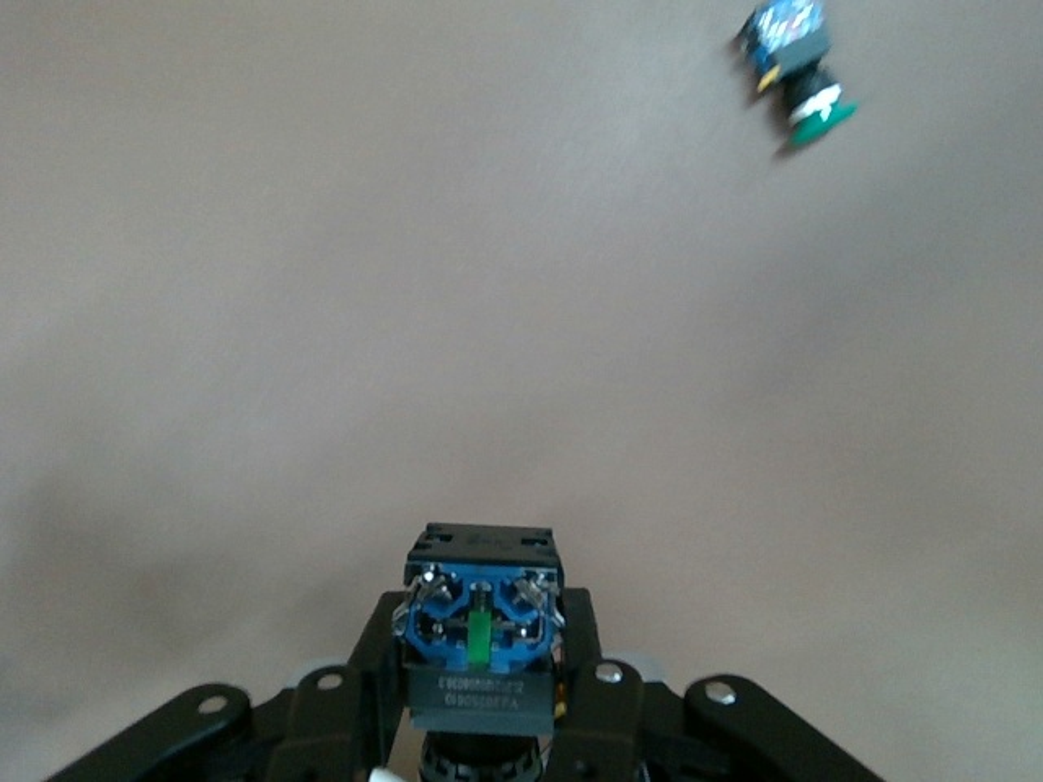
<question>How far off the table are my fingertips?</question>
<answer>25.5 cm.</answer>
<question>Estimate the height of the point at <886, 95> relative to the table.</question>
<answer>0.0 cm.</answer>
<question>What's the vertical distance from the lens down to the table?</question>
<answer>40.6 cm.</answer>
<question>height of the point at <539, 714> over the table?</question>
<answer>28.8 cm.</answer>
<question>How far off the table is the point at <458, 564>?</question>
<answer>27.3 cm.</answer>
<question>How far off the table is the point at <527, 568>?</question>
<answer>27.4 cm.</answer>
